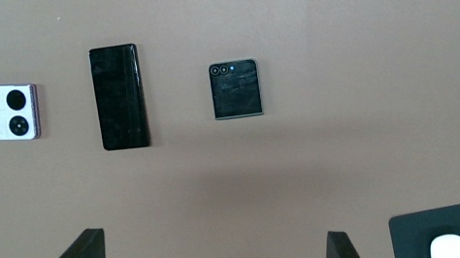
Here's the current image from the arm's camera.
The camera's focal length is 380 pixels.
Input: Camera-to-lavender phone at pixel [12, 112] range (millimetres)?
Output: 572 millimeters
Input: How wide does the flip phone at pixel [236, 89] measure (millimetres)?
Output: 72 millimeters
Input: Please report the distance between the lens and the slab at pixel [118, 98]. (Unit: millimetres)
Output: 564 millimeters
